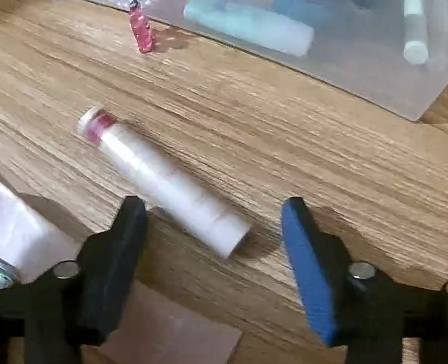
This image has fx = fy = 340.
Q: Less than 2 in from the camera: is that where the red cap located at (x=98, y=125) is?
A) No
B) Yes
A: A) No
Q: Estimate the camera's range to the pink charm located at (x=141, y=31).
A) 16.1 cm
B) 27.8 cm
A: A) 16.1 cm
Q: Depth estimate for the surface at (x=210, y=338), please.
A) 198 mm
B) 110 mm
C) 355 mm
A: B) 110 mm
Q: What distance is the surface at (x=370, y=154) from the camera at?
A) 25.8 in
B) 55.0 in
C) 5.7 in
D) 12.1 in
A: C) 5.7 in
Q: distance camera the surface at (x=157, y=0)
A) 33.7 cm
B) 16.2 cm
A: B) 16.2 cm
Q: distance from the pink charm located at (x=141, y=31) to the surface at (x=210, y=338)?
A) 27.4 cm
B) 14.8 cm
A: B) 14.8 cm
